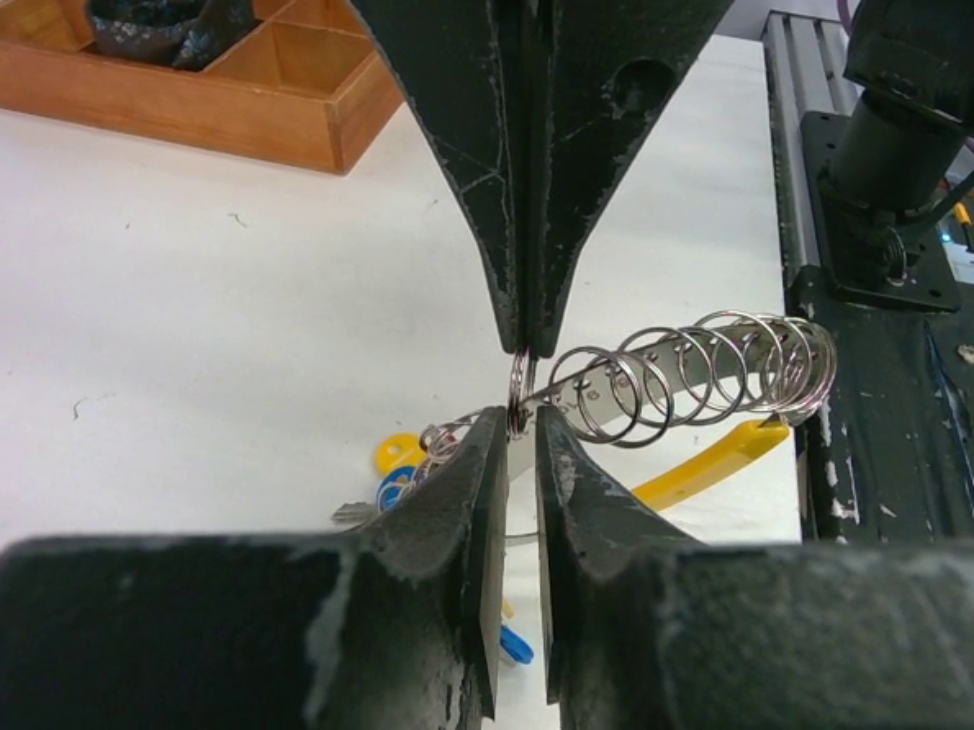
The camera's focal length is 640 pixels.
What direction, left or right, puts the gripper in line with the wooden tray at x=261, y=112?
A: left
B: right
A
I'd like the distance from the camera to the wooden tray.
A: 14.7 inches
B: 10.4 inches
A
